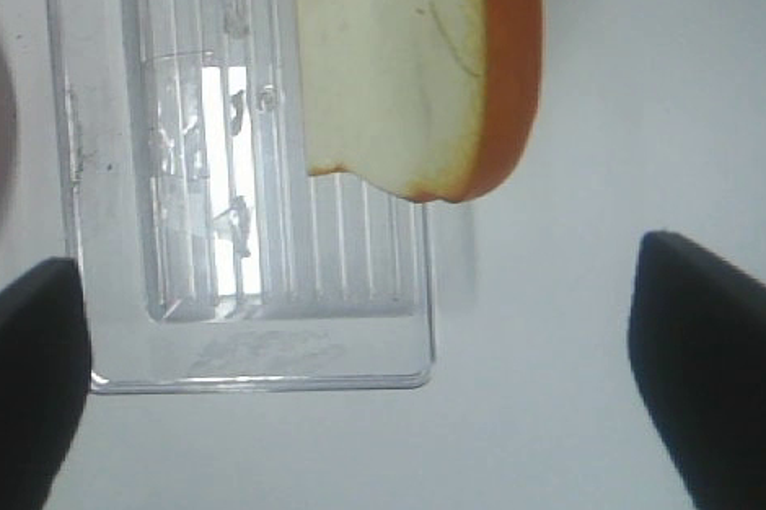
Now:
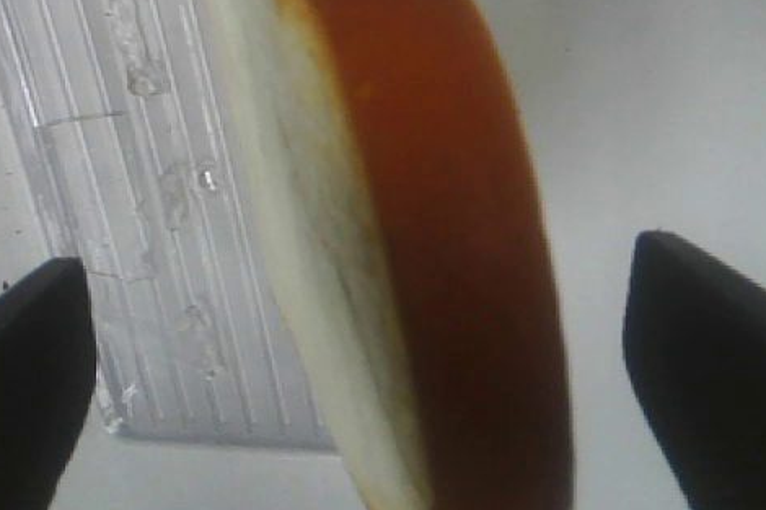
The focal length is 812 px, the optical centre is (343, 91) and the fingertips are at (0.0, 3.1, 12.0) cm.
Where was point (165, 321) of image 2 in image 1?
[212, 212]
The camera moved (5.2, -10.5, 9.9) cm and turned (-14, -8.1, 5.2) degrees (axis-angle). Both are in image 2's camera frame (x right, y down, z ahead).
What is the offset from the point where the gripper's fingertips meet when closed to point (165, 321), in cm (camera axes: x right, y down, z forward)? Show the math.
In image 1: (212, 212)
Lens distortion: small
Corrected for the turn = (212, 212) rotated by (14, 8.1, -5.2) degrees = (331, 18)
Shift in y = 18 − 321 = -303 px
Pixels from centre = 18 − 91 = -73 px
Depth = (focal length × move down − pixels from centre × move ahead) / shift = (812 × (-10.5) − (-73) × 9.9) / (-303) = (-8526 − (-722.7)) / (-303) = -7803.3 / (-303) = 25.8 cm
Right of the camera = (x − centre x) × depth / focal length = (165 − 343) × 25.8 / 812 = -5.7 cm
Down from the camera = (y − centre y) × depth / focal length = (321 − 91) × 25.8 / 812 = 7.3 cm
From the fingertips = (right, down, depth) − fingertips = (-5.7, 7.3, 25.8) − (0.0, 3.1, 12.0) = (-5.7, 4.2, 13.8) cm
Between the fingers? no
